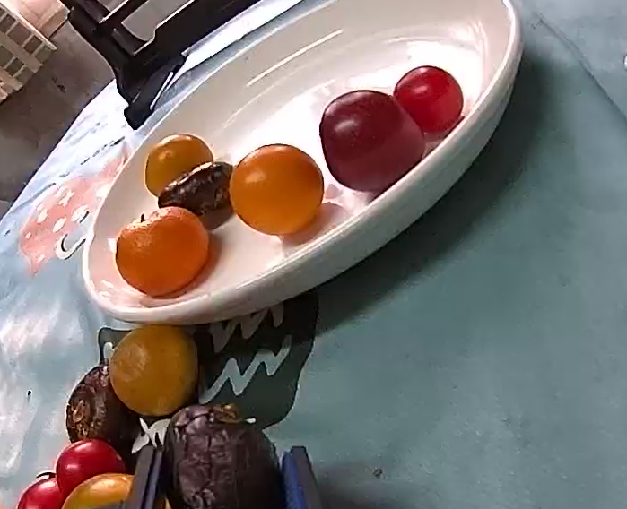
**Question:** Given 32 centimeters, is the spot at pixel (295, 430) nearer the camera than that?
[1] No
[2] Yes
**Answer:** 2

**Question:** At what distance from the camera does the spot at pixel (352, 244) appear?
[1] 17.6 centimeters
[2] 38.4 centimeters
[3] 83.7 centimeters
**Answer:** 1

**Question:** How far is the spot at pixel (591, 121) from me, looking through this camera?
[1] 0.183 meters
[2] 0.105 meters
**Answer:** 1

